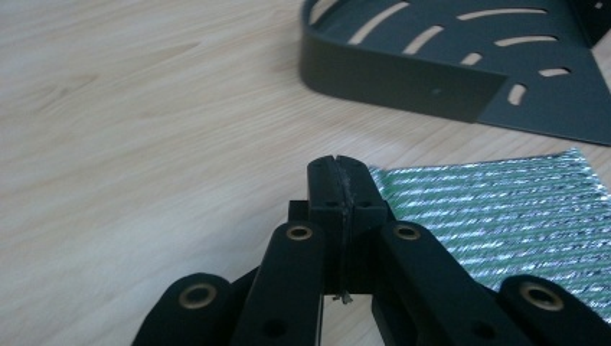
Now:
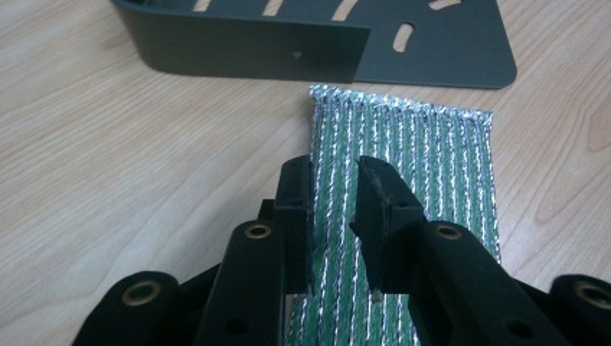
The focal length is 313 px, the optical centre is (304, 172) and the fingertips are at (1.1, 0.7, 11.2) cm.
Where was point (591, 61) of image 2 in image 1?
out of view
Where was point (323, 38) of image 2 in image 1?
[462, 80]
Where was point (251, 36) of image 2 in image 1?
[404, 71]
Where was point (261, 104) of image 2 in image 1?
[397, 128]
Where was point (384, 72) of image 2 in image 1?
[502, 118]
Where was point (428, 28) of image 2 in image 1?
[540, 90]
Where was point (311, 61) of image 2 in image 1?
[446, 99]
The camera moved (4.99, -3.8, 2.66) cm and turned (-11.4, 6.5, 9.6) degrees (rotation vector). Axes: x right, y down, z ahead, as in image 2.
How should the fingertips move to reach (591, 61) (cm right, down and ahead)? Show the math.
In image 1: out of view, so can't triangulate
Depth ≈ 19.6 cm
Right of the camera ≈ 18.2 cm
Down from the camera ≈ -7.0 cm
Offset = (right, down, depth) − fingertips = (18.2, -7.0, 19.6) − (1.1, 0.7, 11.2) = (17.1, -7.7, 8.4) cm
Is that point where the fingertips would close? no
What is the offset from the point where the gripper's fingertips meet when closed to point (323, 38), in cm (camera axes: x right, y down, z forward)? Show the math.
In image 1: (462, 80)
Lens distortion: small
Corrected for the turn = (462, 80) rotated by (11.4, -6.5, -9.6) degrees = (408, -10)
Parallax in x = 408 − 323 = 85 px
Pixels from centre = 408 − 304 = 104 px
Depth = (focal length × move right − pixels from centre × move ahead) / parallax = (313 × 4.99 − 104 × 2.66) / 85 = (1561.87 − 276.64) / 85 = 1285.23 / 85 = 15.1 cm
Right of the camera = (x − centre x) × depth / focal length = (323 − 304) × 15.1 / 313 = 0.9 cm
Down from the camera = (y − centre y) × depth / focal length = (38 − 172) × 15.1 / 313 = -6.5 cm
Offset = (right, down, depth) − fingertips = (0.9, -6.5, 15.1) − (1.1, 0.7, 11.2) = (-0.2, -7.2, 3.9) cm
Is that point where the fingertips would close? no
